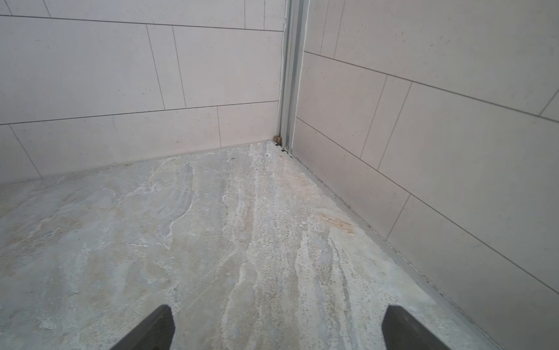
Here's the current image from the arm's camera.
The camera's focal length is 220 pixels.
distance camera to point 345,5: 33.7 cm
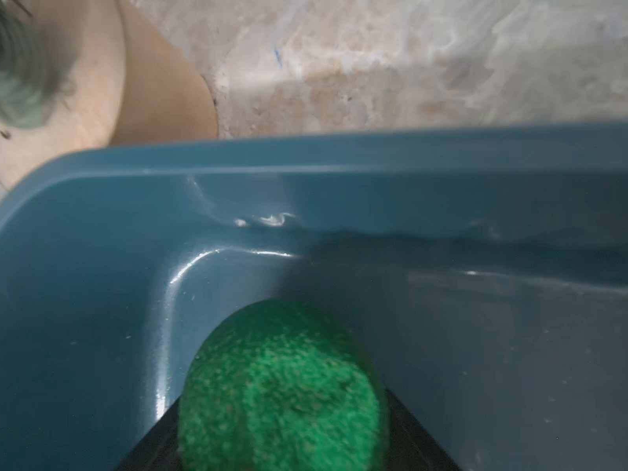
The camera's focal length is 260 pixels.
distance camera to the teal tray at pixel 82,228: 7.3 cm
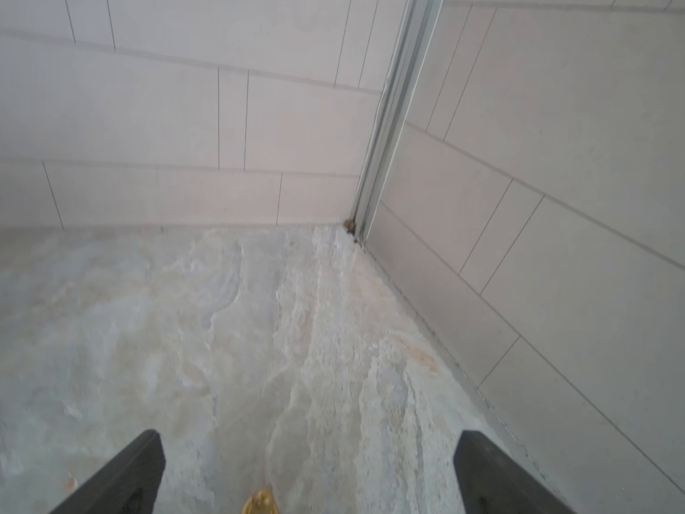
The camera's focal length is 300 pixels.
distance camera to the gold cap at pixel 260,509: 17.6 cm
